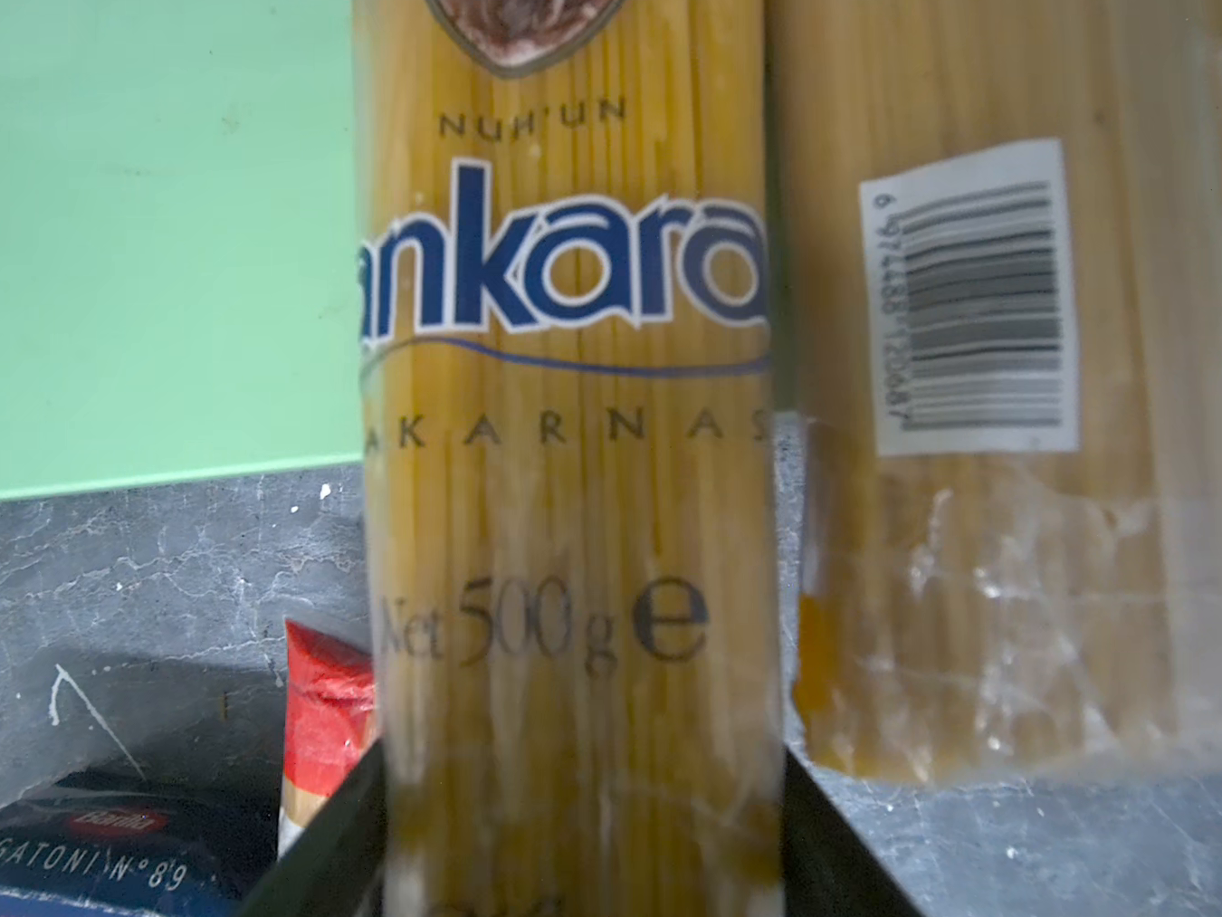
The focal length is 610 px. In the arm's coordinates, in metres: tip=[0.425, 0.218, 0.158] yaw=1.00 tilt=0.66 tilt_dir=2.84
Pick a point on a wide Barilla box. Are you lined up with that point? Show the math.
Wide Barilla box: at (84, 872)
Spot straight below the gripper: (574, 761)
Offset right in the image ≈ -0.183 m
Offset up in the image ≈ -0.071 m
Image right, in the arm's axes = (cos(yaw), sin(yaw)) = (cos(1.00), sin(1.00)) = (0.540, 0.841)
Image up, in the arm's axes = (-sin(yaw), cos(yaw)) = (-0.841, 0.540)
Move = offset right * image right + offset up * image up = -0.183 * (0.540, 0.841) + (-0.071) * (-0.841, 0.540) = (-0.039, -0.192) m
Goal = tip + move = (0.425, 0.218) + (-0.039, -0.192) = (0.386, 0.026) m
Distance to move = sqrt((-0.039)^2 + (-0.192)^2) = 0.196 m
Lined up (within 0.02 m)? 0.196 >= 0.02, so no
